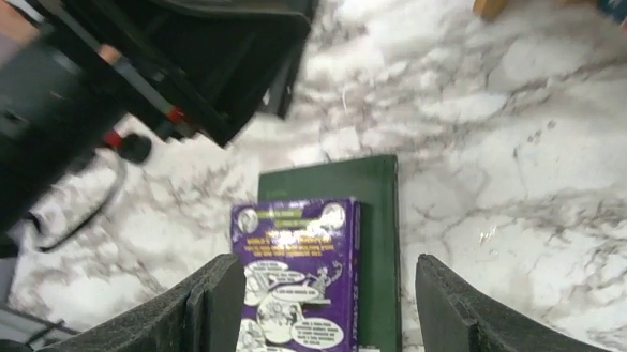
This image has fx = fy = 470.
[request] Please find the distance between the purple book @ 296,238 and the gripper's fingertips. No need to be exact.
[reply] Something like 28 cm.
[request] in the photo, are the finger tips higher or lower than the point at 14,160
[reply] In the photo, the finger tips appear lower than the point at 14,160.
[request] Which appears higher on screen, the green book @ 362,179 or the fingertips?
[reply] In the image, the green book @ 362,179 appears higher than the fingertips.
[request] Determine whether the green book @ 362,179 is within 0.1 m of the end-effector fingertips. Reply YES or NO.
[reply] NO
